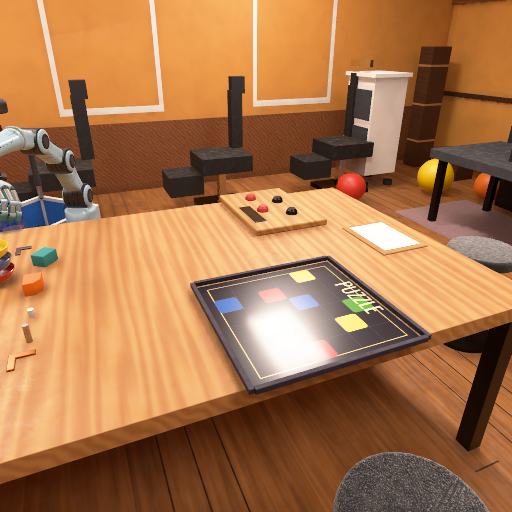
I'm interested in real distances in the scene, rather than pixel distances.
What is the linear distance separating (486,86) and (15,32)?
5.483 metres

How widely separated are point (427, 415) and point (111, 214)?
3485mm

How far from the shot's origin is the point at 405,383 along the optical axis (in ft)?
7.077

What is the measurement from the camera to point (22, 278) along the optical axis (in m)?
1.593

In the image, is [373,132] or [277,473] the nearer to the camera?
[277,473]

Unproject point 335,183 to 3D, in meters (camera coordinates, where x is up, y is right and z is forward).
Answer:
(0.875, 0.960, 5.066)

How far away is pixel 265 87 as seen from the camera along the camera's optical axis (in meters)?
5.152

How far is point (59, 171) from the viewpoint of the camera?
6.579 ft

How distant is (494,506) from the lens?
1.581 m

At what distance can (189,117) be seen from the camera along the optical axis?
4948mm

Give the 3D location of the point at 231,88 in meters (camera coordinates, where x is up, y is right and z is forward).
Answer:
(1.680, -0.246, 4.209)

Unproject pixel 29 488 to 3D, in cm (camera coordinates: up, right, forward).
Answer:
(-91.0, -88.7, 164.3)

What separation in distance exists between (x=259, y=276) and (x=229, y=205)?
2.470ft

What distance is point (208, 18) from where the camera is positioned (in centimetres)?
459.0

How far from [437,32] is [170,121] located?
12.797ft

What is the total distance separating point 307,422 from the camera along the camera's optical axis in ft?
6.341

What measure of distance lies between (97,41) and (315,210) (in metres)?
3.410

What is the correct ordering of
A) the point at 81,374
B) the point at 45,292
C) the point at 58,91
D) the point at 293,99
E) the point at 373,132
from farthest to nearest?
the point at 293,99
the point at 373,132
the point at 58,91
the point at 45,292
the point at 81,374

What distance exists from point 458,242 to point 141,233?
170.3 cm

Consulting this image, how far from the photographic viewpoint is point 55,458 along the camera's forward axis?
0.937 metres

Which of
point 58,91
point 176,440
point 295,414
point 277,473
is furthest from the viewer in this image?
point 58,91

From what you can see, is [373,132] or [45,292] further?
[373,132]

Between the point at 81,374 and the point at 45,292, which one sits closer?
the point at 81,374
